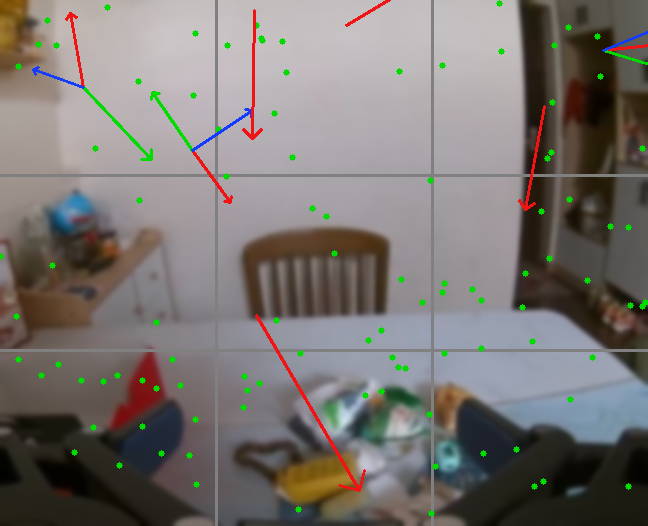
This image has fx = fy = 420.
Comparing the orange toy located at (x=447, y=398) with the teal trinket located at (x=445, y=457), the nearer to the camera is the teal trinket.
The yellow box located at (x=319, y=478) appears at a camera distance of 36.5 cm.
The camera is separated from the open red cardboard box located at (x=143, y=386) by 44.0 cm.
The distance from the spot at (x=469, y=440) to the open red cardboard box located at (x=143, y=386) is 42.2 cm.
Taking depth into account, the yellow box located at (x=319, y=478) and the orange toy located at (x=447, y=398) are 19.1 cm apart.
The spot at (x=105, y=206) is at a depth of 132.8 cm.
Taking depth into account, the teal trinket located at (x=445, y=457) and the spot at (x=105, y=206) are 134.4 cm apart.
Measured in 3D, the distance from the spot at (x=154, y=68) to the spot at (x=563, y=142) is 280.4 cm.
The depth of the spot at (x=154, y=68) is 120.4 cm.
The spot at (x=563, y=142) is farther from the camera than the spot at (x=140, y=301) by 161.2 cm.
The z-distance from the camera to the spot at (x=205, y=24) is 117.5 cm.
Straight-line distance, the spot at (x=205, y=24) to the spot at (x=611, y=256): 257.8 cm.
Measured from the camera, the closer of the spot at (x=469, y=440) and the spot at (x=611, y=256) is the spot at (x=469, y=440).
